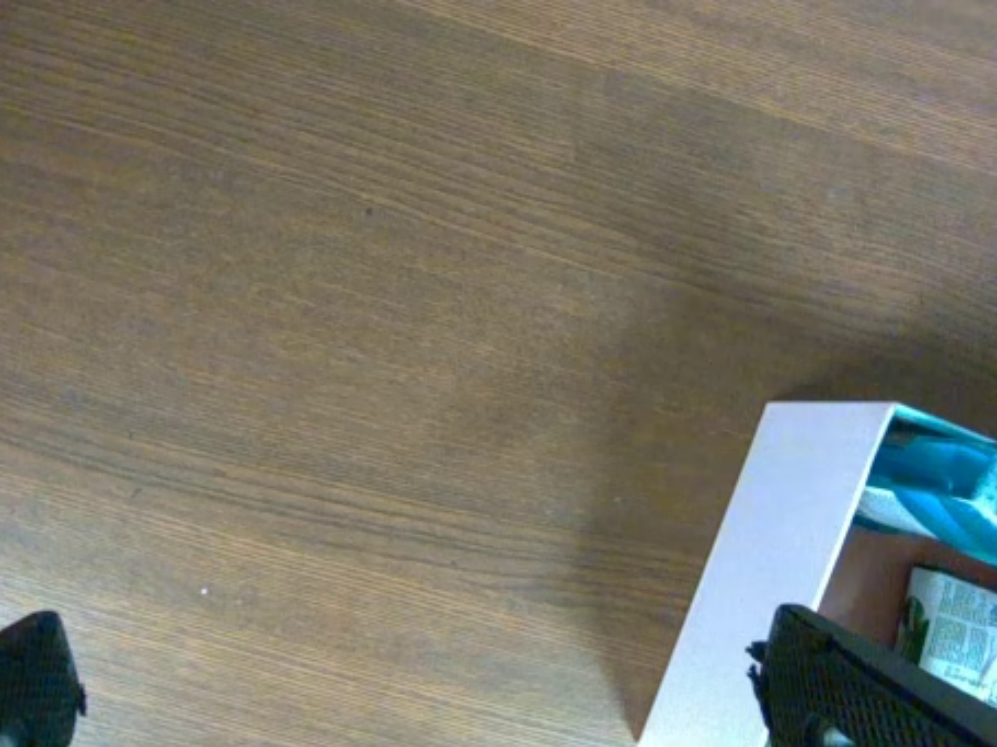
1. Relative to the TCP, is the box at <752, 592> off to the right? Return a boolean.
True
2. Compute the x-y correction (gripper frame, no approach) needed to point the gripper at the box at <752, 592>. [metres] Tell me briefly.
Move 0.145 metres right and 0.144 metres down.
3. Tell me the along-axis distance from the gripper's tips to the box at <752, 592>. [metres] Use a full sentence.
The approach-axis offset between the TCP and the box at <752, 592> is 0.173 metres.
